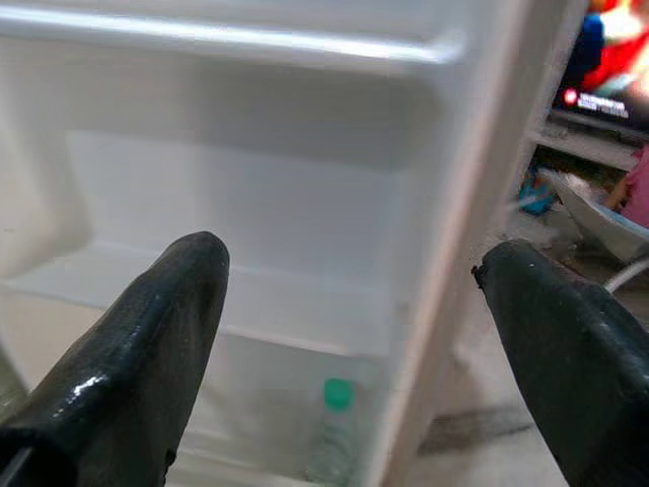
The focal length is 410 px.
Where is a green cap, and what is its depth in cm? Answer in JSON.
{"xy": [339, 391], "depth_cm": 39.7}
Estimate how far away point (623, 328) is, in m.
0.065
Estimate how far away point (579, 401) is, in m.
0.068
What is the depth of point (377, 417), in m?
0.326
